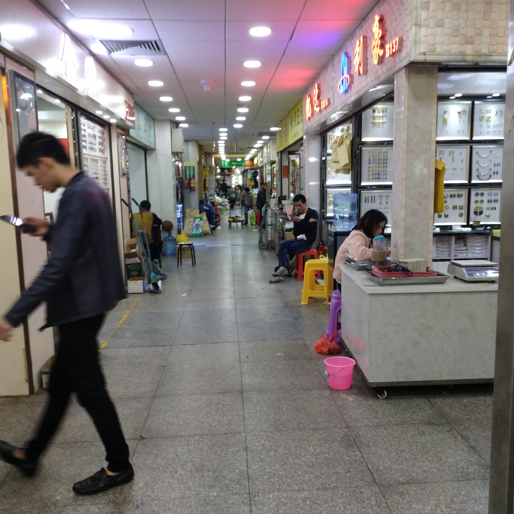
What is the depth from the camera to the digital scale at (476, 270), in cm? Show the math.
Edges: (447, 270), (498, 270)
Real size across the line of sight: about 34.2 cm
Size in the image = 498 - 447 = 51 px
Focal length: about 530 px
Depth = focal length * real size / size in the image = 530 * 34.2 / 51 = 355.4 cm
